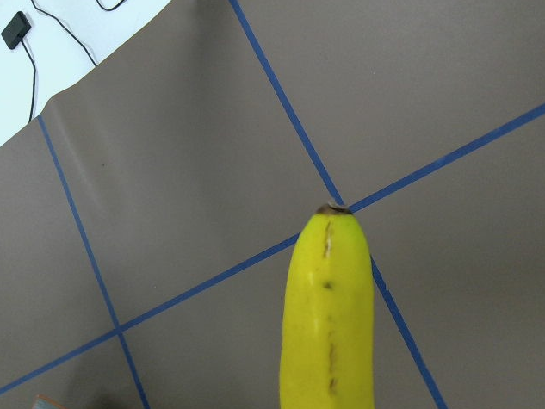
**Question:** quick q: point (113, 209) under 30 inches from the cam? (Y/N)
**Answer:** Y

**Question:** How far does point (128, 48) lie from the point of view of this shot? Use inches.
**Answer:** about 25.3 inches

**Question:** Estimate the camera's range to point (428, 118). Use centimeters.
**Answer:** about 47.0 centimeters

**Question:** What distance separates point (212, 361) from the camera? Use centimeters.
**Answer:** about 56.1 centimeters

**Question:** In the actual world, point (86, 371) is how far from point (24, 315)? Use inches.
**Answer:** about 6.5 inches

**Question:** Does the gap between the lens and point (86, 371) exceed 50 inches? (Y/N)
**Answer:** N

